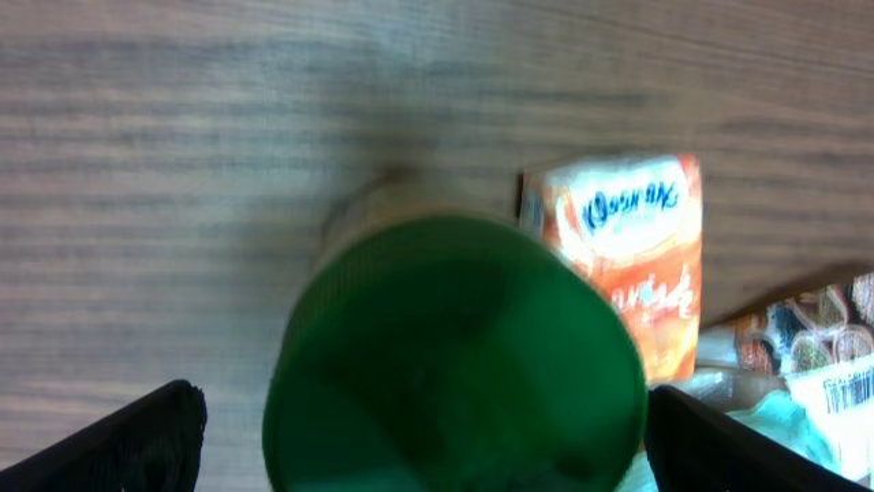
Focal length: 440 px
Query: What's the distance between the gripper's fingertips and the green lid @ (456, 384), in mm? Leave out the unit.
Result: 25
